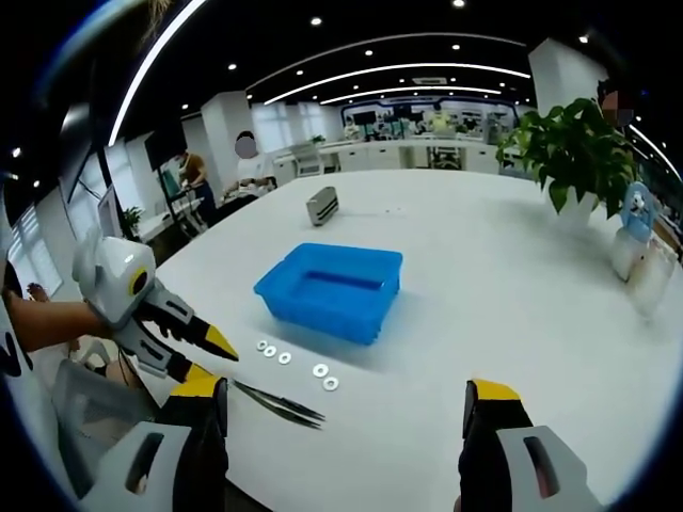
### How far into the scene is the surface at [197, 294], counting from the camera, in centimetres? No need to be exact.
39 centimetres, roughly.

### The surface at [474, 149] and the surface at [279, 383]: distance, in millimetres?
Roughly 2766 millimetres in a straight line.

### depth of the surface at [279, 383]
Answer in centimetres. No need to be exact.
Depth: 22 centimetres.

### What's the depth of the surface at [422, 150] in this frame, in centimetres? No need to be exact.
385 centimetres.

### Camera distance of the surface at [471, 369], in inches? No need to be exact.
7 inches.

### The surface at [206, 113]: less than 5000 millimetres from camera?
yes

